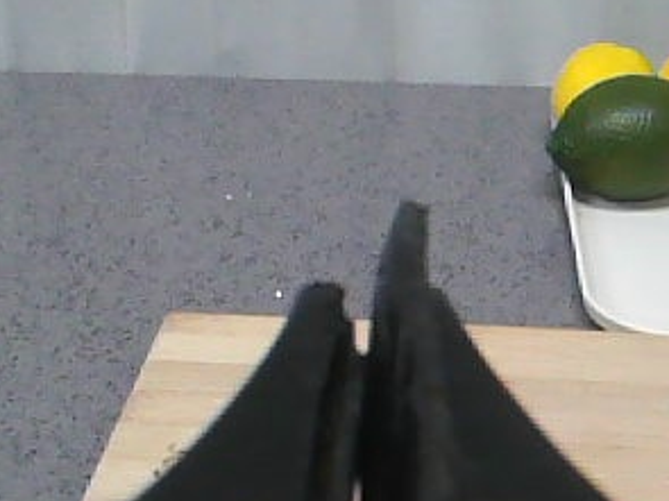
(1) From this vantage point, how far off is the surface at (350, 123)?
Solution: 0.70 meters
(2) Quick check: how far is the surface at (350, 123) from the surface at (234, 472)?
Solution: 0.62 meters
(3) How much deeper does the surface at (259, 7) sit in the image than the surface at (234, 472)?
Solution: 0.66 meters
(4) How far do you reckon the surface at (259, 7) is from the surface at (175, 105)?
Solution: 0.09 meters
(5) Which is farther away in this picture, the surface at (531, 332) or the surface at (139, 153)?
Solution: The surface at (139, 153)
